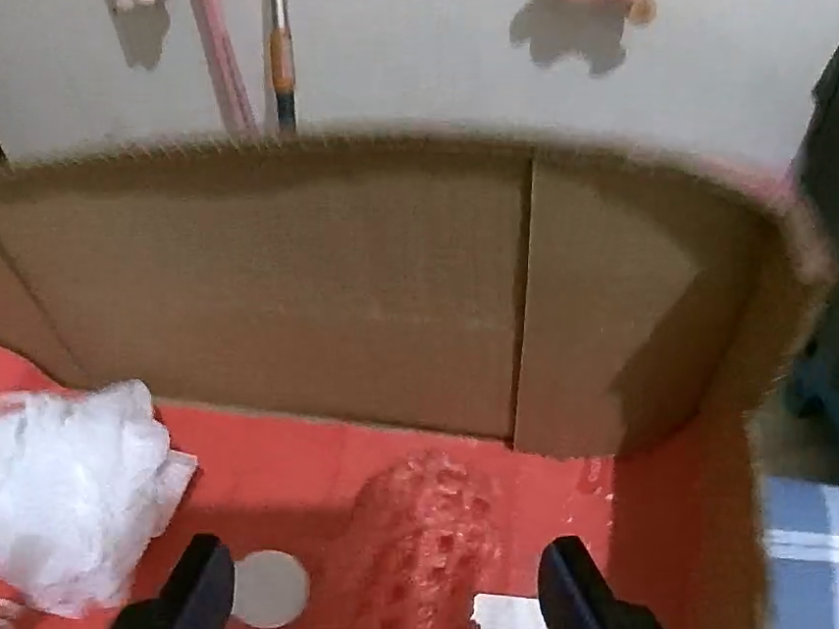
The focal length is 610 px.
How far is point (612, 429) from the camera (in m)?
0.219
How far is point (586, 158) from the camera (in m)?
0.137
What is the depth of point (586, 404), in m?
0.210
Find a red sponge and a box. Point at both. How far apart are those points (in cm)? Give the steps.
Red sponge: at (389, 614), depth ≈ 16.9 cm
Box: at (558, 299), depth ≈ 17.6 cm
Gap across the image ≈ 10.6 cm
Depth gap = 17.6 − 16.9 = 0.7 cm
Straight-line distance = √(gap across the image² + depth gap²) = √(10.6² + 0.7²) = 10.6 cm
